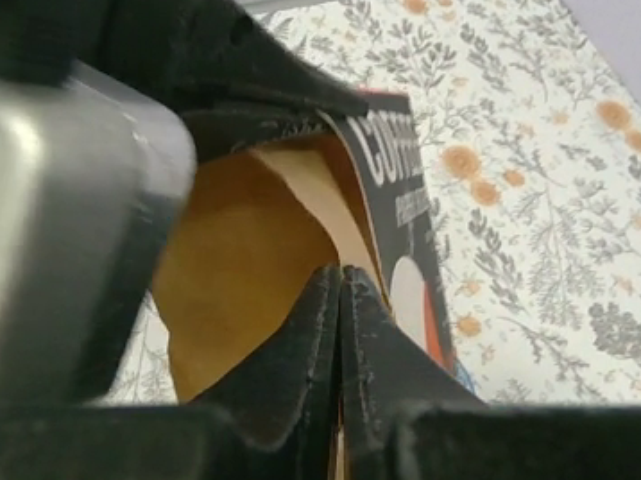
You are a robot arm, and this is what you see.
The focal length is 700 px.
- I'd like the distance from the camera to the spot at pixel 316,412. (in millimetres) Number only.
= 81
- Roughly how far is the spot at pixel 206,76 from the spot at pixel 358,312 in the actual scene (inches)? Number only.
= 2.6
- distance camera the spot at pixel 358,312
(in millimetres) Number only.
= 116
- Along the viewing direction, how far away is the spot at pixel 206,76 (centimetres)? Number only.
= 15.0
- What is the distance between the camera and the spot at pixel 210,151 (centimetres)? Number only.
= 17.0
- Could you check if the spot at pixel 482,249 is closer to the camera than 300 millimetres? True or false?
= False.
